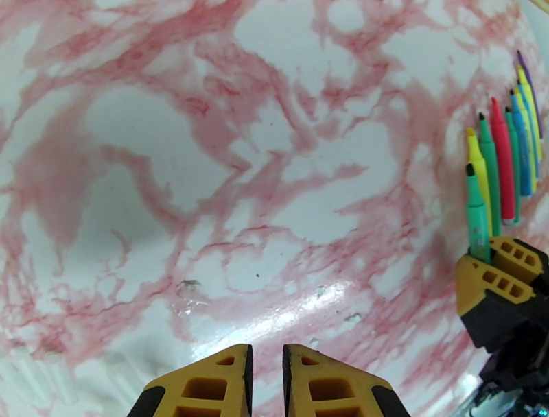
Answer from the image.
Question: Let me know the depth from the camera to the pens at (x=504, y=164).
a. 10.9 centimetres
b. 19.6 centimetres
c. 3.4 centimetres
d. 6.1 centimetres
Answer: b.

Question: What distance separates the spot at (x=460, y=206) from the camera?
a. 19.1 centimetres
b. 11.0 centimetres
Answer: a.

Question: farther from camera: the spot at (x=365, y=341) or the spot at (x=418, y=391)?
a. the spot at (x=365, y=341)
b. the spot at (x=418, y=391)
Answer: b.

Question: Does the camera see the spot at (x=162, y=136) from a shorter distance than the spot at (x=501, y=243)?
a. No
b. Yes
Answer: b.

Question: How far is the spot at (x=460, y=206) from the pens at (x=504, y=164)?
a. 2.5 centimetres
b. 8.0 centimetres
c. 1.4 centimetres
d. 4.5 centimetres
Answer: b.

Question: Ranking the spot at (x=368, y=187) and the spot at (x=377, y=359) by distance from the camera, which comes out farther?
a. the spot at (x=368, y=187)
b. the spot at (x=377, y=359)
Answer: b.

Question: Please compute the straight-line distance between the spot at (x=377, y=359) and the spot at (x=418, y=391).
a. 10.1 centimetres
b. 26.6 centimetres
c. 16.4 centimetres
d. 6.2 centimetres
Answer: a.

